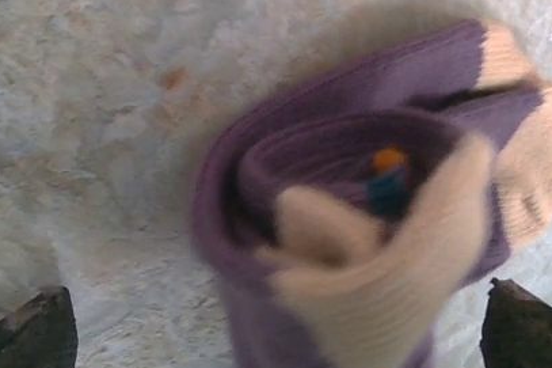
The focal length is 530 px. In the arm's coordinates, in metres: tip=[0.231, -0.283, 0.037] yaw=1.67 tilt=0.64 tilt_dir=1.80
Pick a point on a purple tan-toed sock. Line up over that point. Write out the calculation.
Purple tan-toed sock: pixel (334, 289)
Going straight down, the gripper lands at: (281, 313)
Offset right in the picture ≈ 0.003 m
Offset up in the picture ≈ 0.010 m
Picture right, in the arm's axes = (cos(yaw), sin(yaw)) = (cos(1.67), sin(1.67)) = (-0.099, 0.995)
Picture up, in the arm's axes = (-sin(yaw), cos(yaw)) = (-0.995, -0.099)
Move = offset right × picture right + offset up × picture up = 0.003 × (-0.099, 0.995) + 0.010 × (-0.995, -0.099) = (-0.010, 0.002) m
New position = tip + move = (0.231, -0.283) + (-0.010, 0.002) = (0.221, -0.281) m
Length of the move = √((-0.010)² + 0.002²) = 0.010 m
Lined up to begin with (within 0.02 m)? 0.010 < 0.02, so yes
